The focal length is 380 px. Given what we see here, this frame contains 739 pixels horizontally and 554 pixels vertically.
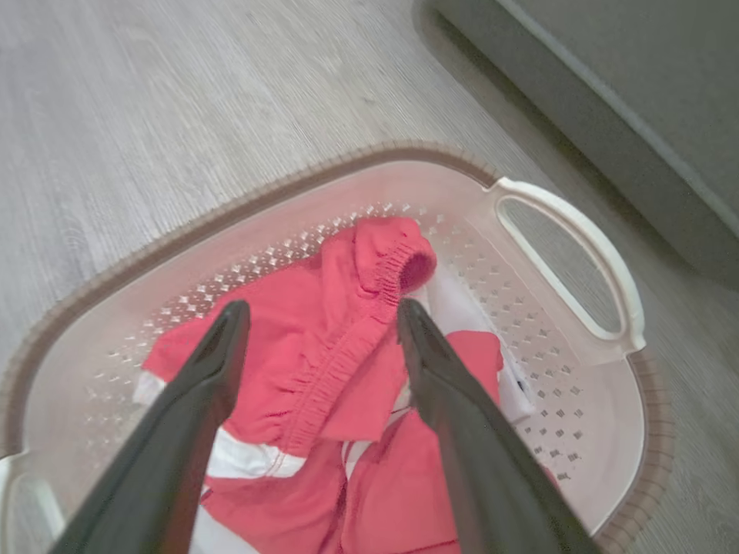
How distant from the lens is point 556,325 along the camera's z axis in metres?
0.24

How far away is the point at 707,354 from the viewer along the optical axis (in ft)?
1.29

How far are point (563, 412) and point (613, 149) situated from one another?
0.779 ft

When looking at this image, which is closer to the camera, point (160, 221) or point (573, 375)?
point (573, 375)

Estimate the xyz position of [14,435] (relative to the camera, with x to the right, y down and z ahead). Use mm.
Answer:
(-160, 72, 151)

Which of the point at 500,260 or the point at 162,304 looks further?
the point at 500,260

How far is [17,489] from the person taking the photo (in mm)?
144

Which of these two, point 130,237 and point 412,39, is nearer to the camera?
point 130,237

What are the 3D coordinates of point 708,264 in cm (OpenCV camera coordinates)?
(28.8, -1.1, 33.5)

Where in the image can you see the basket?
[567,245]

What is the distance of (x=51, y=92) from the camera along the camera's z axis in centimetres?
37.6

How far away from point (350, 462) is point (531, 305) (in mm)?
151

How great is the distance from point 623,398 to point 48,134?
1.796 ft

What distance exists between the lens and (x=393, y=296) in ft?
0.73

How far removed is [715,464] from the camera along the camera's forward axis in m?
0.36

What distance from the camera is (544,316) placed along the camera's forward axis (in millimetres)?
248

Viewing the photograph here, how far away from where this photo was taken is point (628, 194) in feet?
1.19

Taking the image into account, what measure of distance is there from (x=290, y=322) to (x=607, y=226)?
372 millimetres

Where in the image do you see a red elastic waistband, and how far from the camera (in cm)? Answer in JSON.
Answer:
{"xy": [343, 331], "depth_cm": 21.4}
